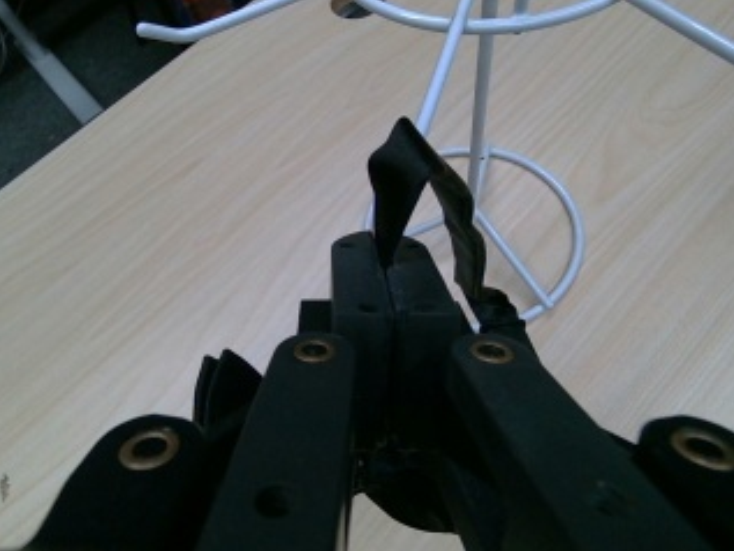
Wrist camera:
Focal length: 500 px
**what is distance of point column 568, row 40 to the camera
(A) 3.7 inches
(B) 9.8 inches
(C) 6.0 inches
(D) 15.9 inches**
D

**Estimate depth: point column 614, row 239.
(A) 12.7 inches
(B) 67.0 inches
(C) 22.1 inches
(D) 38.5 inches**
A

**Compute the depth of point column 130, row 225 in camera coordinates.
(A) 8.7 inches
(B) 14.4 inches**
B

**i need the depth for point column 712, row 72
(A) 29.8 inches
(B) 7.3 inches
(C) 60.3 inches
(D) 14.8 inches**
D

